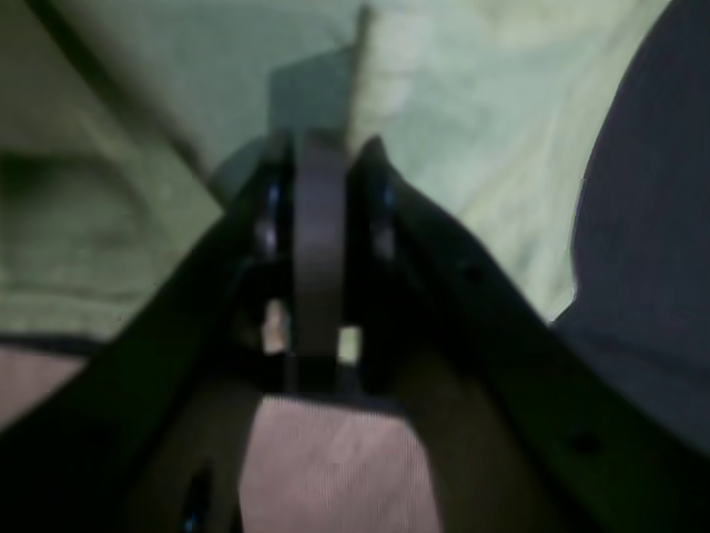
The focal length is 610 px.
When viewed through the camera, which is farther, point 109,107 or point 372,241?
point 109,107

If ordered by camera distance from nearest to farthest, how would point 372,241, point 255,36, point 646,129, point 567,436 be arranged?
1. point 567,436
2. point 372,241
3. point 255,36
4. point 646,129

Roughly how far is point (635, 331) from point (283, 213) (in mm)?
220

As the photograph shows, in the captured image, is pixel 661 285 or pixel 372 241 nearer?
pixel 372 241

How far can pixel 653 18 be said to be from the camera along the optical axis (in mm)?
209

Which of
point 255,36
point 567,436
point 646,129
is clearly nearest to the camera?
point 567,436

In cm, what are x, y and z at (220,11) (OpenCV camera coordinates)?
(-3.6, -6.8, 15.7)

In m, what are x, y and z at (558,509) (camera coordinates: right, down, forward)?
(0.017, 0.021, 0.054)

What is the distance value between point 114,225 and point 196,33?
6.3 centimetres

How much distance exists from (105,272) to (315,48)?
0.303ft

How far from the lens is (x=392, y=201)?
0.095m

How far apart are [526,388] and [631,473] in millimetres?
12

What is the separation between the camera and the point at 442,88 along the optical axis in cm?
17.7

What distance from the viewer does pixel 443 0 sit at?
16.9 cm

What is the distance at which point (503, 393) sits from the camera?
6.2 centimetres

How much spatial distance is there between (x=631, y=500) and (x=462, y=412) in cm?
2.4

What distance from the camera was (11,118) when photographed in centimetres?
16.2

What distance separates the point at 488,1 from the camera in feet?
0.571

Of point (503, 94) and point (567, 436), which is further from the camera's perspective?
point (503, 94)

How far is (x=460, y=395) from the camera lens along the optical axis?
7.3 centimetres

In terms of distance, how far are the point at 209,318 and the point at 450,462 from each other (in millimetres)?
36

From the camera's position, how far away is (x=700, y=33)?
0.220 metres

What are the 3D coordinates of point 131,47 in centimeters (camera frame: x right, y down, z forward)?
(-5.9, -5.8, 15.5)
